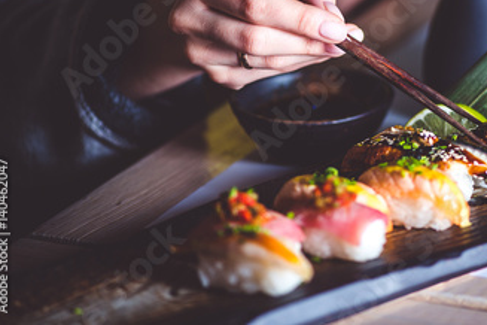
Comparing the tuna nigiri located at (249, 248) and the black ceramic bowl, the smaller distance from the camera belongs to the tuna nigiri.
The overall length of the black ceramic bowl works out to 0.087 metres.
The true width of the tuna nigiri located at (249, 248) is 0.038 metres.
